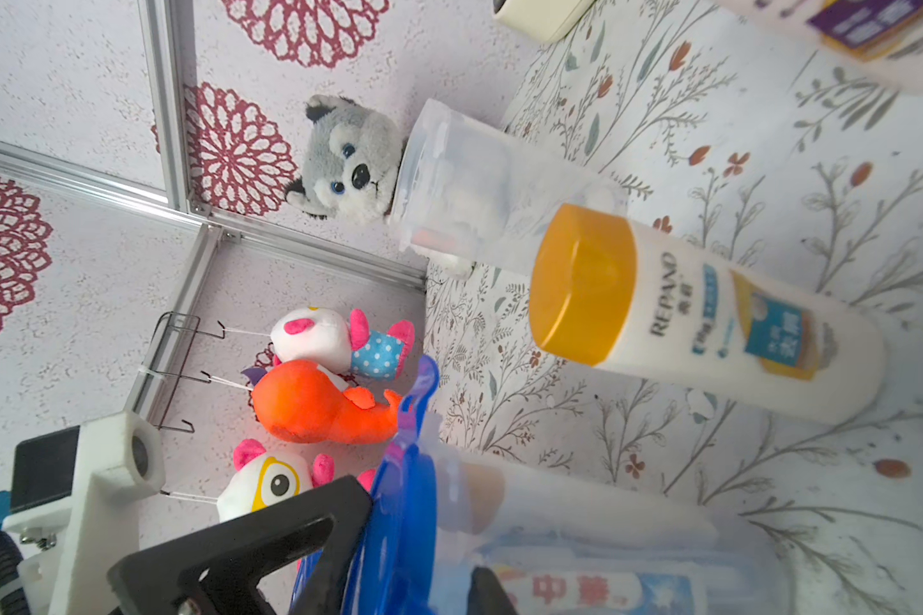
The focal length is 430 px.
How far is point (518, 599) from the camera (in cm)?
12.8
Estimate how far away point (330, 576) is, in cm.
9.0
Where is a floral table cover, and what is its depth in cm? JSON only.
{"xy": [839, 183], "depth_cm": 16.4}
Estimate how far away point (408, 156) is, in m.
0.300
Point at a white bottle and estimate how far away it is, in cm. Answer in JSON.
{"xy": [643, 305], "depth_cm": 11.6}
